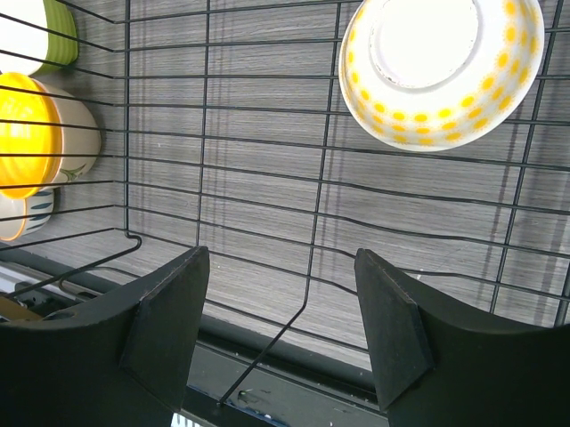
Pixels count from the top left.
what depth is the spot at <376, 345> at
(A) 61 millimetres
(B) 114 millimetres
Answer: B
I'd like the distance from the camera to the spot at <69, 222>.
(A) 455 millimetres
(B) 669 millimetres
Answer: A
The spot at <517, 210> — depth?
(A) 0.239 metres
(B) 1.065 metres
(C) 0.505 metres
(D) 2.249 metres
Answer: A
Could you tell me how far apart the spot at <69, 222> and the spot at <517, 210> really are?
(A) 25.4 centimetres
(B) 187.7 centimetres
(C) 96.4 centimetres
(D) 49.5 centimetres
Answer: D
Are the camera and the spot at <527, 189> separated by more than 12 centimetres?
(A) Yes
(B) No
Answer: A
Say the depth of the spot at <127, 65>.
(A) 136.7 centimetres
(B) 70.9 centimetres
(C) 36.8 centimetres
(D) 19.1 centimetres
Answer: C
